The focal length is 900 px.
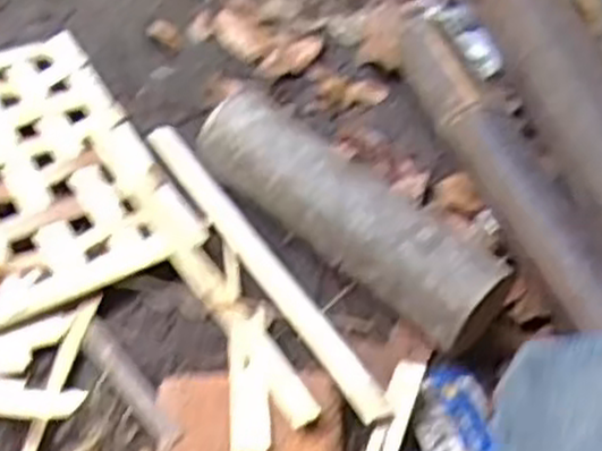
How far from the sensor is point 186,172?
2.757 ft

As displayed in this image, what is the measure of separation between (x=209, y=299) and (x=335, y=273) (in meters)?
0.113

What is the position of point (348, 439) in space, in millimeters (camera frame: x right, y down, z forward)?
(34, 154, 656)

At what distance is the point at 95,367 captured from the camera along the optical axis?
0.700m

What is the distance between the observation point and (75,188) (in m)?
0.800

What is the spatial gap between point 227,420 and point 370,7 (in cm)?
55.9

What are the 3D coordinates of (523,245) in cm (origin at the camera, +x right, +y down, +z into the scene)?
(18.6, 1.6, 76.8)

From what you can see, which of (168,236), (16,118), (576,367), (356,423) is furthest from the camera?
(16,118)

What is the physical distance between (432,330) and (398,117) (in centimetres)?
29.2

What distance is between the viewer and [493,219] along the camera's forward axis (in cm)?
79.9

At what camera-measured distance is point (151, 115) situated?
0.919m

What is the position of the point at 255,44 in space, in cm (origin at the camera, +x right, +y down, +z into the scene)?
(-5.0, -20.0, 99.8)

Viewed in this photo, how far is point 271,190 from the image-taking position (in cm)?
77.5

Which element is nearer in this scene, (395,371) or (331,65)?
(395,371)

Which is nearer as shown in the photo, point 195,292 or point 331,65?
point 195,292

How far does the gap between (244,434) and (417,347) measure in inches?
6.41

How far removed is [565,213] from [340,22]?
0.378m

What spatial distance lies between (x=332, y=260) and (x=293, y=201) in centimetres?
5.9

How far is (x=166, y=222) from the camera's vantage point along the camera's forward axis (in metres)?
0.777

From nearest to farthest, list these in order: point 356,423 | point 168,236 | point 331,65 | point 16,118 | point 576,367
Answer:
point 576,367 < point 356,423 < point 168,236 < point 16,118 < point 331,65

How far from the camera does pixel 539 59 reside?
3.062 feet

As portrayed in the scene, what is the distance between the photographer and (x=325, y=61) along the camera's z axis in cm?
97.0

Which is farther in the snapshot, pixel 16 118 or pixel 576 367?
pixel 16 118
